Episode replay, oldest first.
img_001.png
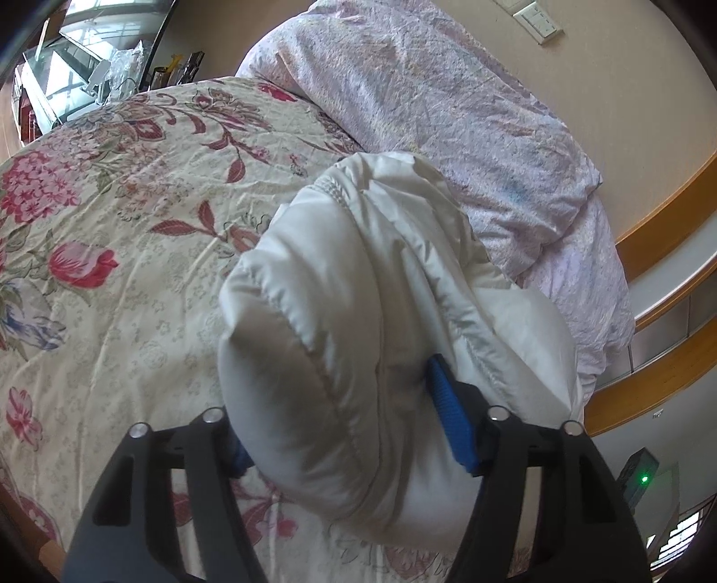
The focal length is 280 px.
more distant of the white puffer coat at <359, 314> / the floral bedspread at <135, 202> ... The floral bedspread.
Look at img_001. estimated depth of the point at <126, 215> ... 12.2 cm.
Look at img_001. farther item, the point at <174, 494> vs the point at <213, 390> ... The point at <213, 390>.
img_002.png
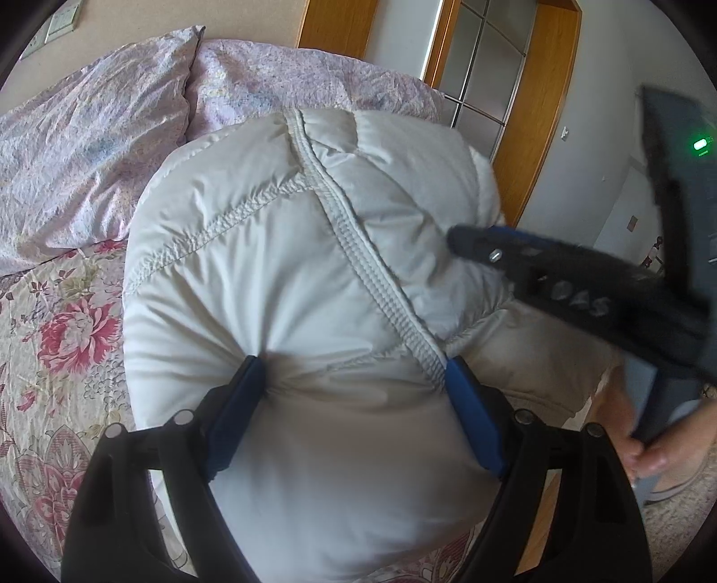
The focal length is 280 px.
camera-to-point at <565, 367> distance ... 11.3 cm.
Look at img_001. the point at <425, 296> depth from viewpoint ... 12.4 cm.
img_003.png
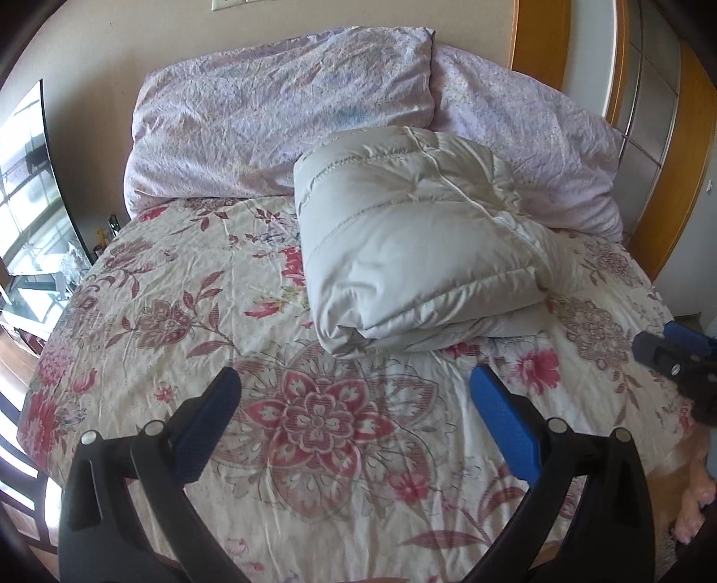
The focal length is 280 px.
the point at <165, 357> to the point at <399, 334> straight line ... 22.7 cm.
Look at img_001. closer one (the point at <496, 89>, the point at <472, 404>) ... The point at <472, 404>.
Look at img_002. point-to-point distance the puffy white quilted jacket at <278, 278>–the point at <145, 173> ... 35.8 cm.
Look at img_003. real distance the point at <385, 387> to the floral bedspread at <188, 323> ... 21.2 cm.
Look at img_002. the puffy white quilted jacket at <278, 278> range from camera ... 11.6 cm.
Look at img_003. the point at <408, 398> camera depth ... 21.6 cm.
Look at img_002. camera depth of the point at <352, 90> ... 39.9 cm.
